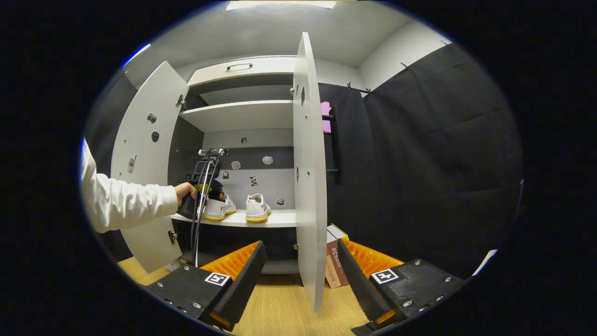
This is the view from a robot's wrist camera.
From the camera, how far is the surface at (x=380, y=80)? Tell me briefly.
The surface at (x=380, y=80) sits 1.182 meters from the camera.
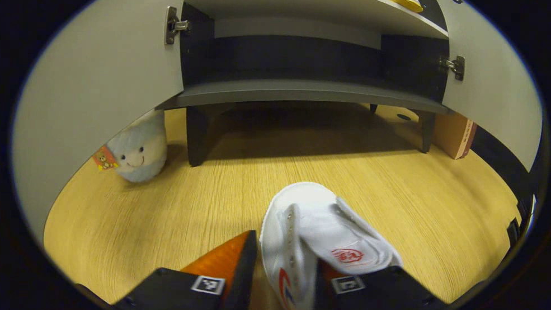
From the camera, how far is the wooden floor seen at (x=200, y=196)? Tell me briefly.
The wooden floor seen at (x=200, y=196) sits 0.253 meters from the camera.
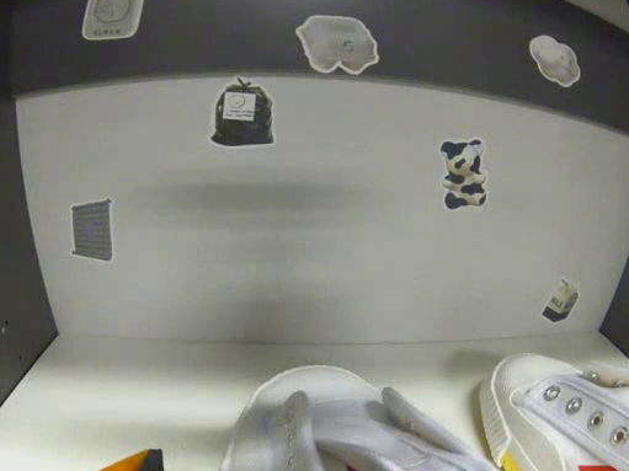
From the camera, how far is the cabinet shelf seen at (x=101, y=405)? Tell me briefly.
The cabinet shelf seen at (x=101, y=405) sits 0.184 meters from the camera.
